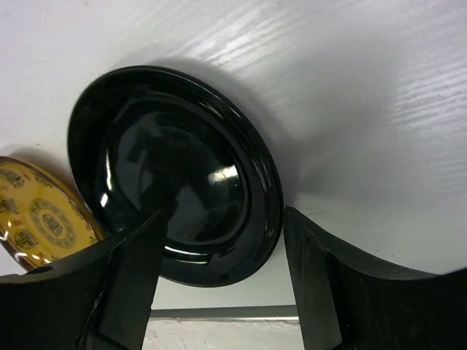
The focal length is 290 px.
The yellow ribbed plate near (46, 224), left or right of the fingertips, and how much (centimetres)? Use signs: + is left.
+17.3
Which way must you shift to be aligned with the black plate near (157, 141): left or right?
left
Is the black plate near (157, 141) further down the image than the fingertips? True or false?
false
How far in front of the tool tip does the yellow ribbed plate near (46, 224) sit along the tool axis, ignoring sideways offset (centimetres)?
5.9
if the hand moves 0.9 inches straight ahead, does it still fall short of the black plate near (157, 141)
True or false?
true
